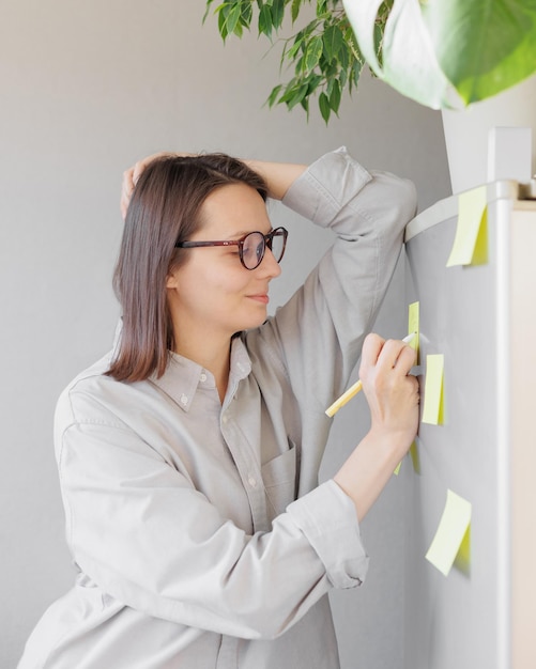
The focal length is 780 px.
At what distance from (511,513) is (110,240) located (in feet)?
5.09

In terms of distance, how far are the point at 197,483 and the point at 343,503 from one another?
0.89 ft

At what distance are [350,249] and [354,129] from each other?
2.69 ft

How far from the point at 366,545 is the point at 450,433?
50.0 inches

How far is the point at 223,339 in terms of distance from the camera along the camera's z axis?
140 cm

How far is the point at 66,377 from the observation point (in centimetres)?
210

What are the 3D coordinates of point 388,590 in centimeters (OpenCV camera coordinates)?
(34, 71, 219)

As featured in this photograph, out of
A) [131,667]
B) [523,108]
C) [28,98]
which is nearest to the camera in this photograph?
[523,108]

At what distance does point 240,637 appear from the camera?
121 centimetres

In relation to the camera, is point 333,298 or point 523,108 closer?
point 523,108

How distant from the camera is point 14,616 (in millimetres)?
2092

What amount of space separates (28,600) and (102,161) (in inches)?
46.8

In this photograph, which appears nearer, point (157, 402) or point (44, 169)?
point (157, 402)

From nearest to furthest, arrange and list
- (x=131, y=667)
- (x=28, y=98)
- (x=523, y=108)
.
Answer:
(x=523, y=108) → (x=131, y=667) → (x=28, y=98)

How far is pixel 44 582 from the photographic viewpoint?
210 centimetres

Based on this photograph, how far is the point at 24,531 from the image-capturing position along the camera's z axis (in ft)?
6.84

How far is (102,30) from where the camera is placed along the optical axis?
2.08 meters

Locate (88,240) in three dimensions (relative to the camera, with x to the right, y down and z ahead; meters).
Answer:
(-0.48, -0.25, 2.09)

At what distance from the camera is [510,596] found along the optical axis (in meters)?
0.76

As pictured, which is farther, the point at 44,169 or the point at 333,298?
the point at 44,169

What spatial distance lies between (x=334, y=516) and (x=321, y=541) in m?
0.04

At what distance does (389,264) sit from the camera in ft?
4.59

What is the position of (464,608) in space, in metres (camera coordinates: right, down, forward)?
(0.23, 0.32, 0.92)
